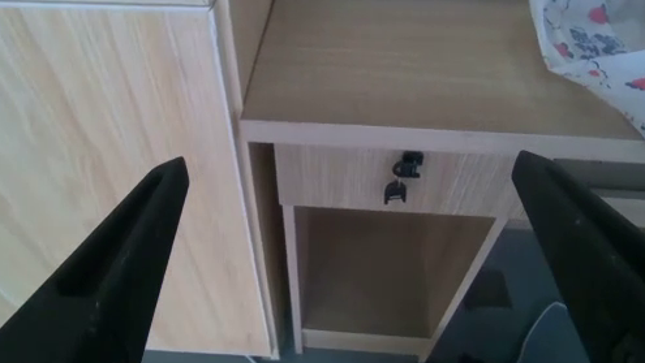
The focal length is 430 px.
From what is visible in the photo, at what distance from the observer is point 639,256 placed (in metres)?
0.091

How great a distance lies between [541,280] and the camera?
1110 millimetres

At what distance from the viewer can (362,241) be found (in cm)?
102.7

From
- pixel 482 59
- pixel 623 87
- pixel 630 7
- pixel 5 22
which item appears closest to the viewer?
pixel 5 22

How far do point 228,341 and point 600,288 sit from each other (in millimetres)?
846

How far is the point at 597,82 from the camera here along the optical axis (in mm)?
412

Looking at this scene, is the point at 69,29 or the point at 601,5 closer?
the point at 69,29

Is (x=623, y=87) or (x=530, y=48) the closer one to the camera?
(x=623, y=87)

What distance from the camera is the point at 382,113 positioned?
429 mm

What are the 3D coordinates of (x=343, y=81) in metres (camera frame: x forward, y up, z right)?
(0.464, 0.108, 0.022)

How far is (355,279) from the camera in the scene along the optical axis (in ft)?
3.169

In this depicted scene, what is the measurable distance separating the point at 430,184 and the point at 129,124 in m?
0.333

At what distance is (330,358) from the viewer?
38.66 inches

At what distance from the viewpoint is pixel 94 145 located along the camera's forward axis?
449 millimetres

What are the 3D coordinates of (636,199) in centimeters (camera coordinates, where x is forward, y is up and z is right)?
(50.1, -2.2, 36.5)

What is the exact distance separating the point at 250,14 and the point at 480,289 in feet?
3.008

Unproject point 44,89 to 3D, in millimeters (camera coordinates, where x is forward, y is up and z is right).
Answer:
(395, 88, -265)

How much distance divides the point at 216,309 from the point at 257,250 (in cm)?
19.9

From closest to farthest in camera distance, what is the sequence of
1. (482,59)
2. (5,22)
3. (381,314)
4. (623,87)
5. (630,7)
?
(5,22)
(623,87)
(482,59)
(630,7)
(381,314)

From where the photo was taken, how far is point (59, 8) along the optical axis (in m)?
0.336

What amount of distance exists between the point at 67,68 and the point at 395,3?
0.412m

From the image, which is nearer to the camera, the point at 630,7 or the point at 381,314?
the point at 630,7

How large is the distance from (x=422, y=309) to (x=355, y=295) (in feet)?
0.487
